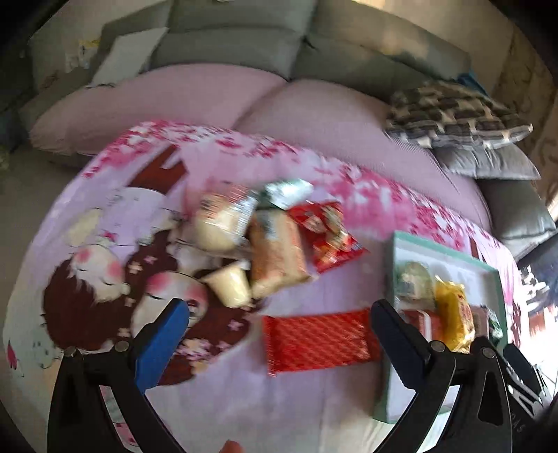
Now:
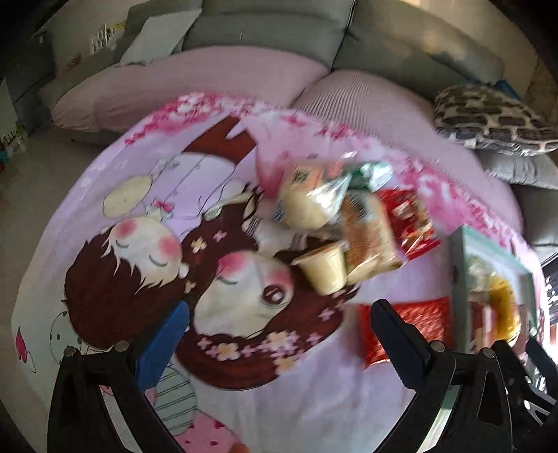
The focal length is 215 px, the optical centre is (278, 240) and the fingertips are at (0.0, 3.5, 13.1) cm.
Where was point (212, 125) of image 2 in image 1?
[154, 156]
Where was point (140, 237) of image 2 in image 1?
[94, 262]
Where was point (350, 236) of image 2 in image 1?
[256, 254]
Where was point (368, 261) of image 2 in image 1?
[271, 277]
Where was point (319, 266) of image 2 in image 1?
[222, 283]
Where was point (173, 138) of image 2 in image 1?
[122, 171]
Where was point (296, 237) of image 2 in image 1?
[212, 257]
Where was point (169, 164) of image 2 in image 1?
[115, 197]
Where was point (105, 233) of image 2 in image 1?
[69, 259]
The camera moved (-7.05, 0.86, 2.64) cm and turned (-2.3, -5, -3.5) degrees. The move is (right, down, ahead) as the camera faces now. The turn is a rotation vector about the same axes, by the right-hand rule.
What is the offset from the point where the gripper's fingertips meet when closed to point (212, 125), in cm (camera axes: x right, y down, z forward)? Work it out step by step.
Same point in image 1: (154, 156)
Lens distortion: too large to triangulate
Depth by eye ≈ 26.8 cm
Right of the camera ≈ -9.5 cm
Down from the camera ≈ -16.5 cm
From the fingertips = (right, down, depth) - fingertips = (-9.5, -16.5, 26.8) - (0.0, 3.5, 13.1) = (-9.5, -20.0, 13.7) cm
If I closed now, would that point be between the fingertips? no
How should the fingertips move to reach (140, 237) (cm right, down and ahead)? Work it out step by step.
Same point in image 1: (94, 262)
Lens distortion: too large to triangulate
Depth by eye ≈ 18.0 cm
Right of the camera ≈ -13.5 cm
Down from the camera ≈ -0.3 cm
From the fingertips = (right, down, depth) - fingertips = (-13.5, -0.3, 18.0) - (0.0, 3.5, 13.1) = (-13.5, -3.8, 4.9) cm
If I closed now, would that point be between the fingertips? no
